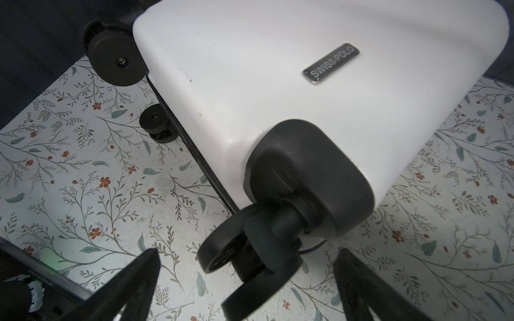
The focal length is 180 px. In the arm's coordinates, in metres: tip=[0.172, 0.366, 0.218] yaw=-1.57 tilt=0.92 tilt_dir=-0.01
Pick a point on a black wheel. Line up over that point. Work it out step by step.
Black wheel: pixel (116, 61)
Spot straight below the gripper: (245, 258)
Offset right in the picture ~ -0.135 m
Offset up in the picture ~ 0.172 m
Picture right, in the arm's axes = (cos(yaw), sin(yaw)) = (cos(-1.57), sin(-1.57)) = (0.001, -1.000)
Picture up, in the arm's axes = (-sin(yaw), cos(yaw)) = (1.000, 0.001)
Move = offset right * picture right + offset up * picture up = -0.135 * (0.001, -1.000) + 0.172 * (1.000, 0.001) = (0.172, 0.135) m
New position = tip + move = (0.172, 0.366) + (0.172, 0.135) = (0.344, 0.501) m
Distance to move = sqrt(0.172**2 + 0.135**2) = 0.219 m
Lined up before moving (within 0.02 m)? 0.219 >= 0.02, so no
